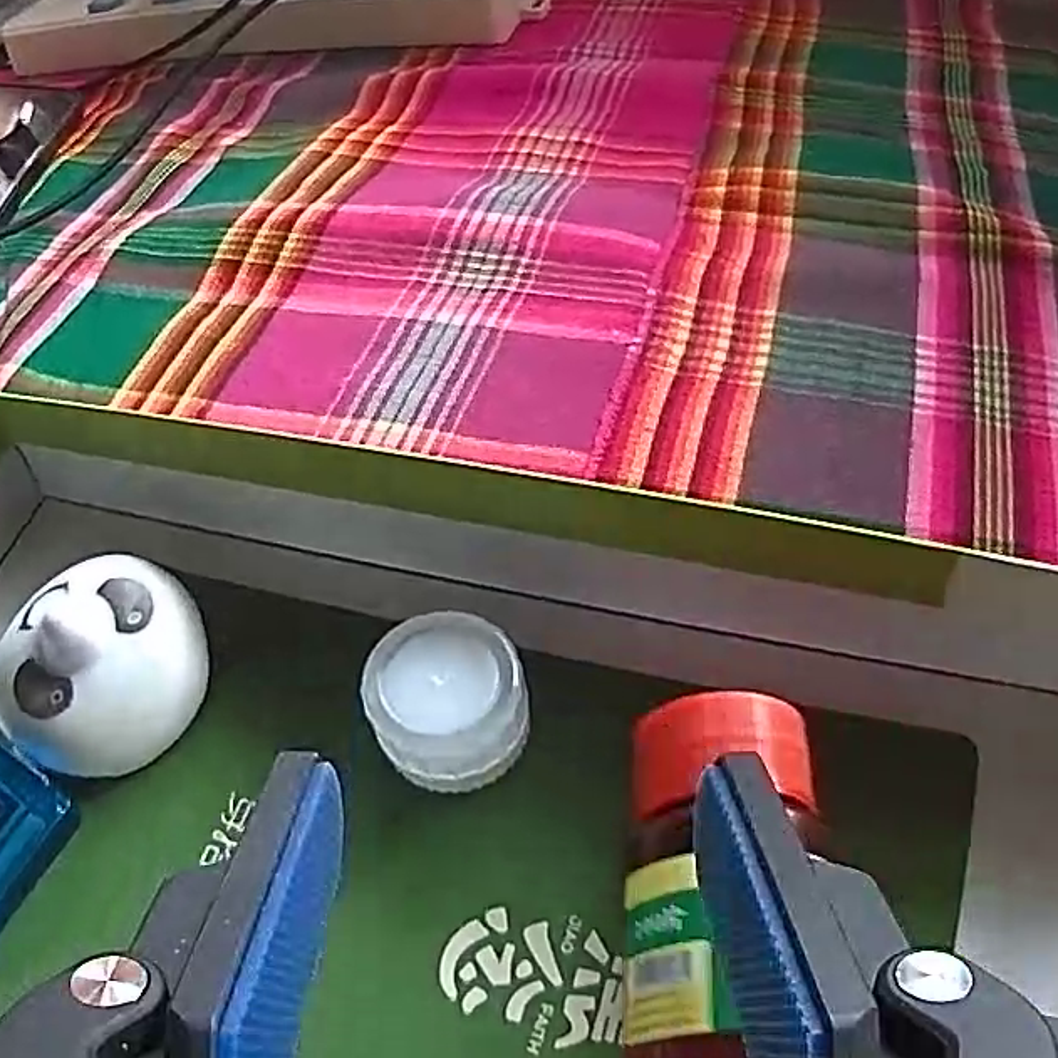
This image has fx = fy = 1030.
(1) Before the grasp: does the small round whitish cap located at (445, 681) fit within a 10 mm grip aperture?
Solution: no
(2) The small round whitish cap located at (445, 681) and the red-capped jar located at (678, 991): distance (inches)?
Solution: The distance is about 2.6 in.
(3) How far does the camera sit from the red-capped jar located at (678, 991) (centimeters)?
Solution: Its depth is about 12.3 cm.
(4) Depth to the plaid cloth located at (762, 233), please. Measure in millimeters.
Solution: Close to 274 mm.
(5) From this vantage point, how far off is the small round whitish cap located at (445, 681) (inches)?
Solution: It's roughly 6.7 in from the lens.
